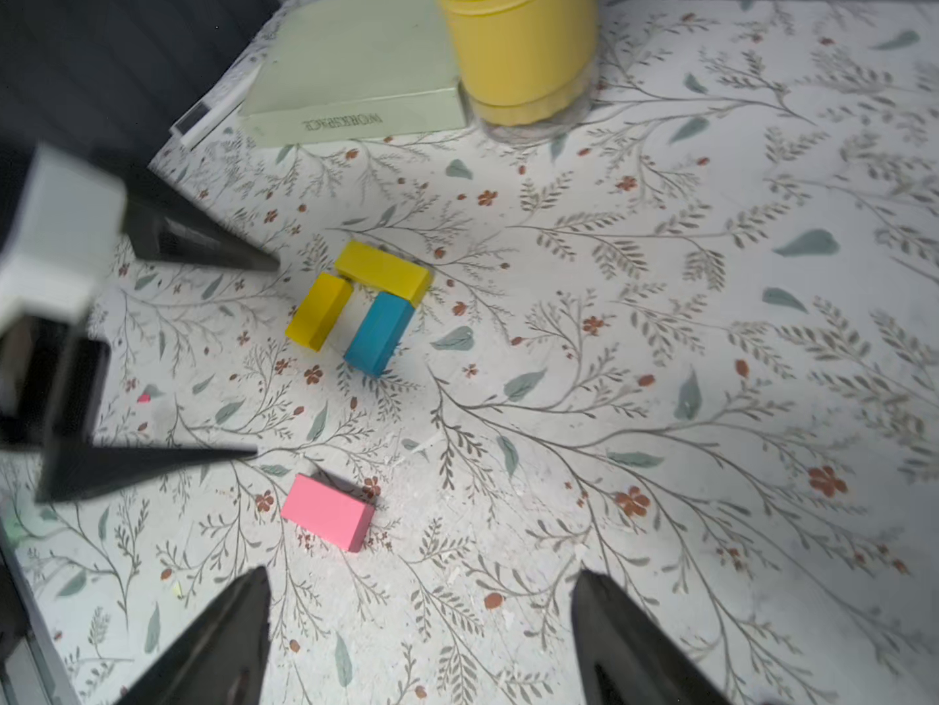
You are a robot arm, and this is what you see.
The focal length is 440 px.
Question: Which way must you shift to be aligned with the pink block @ (328, 512): left or right?
Answer: left

Question: The pink block @ (328, 512) — how far ahead of the fingertips along the approach axis in inches? Roughly is fine. Number only.
Answer: 6

Question: Is the teal block @ (379, 332) less than 4.8 inches from where the fingers end? Return a boolean.
Answer: False

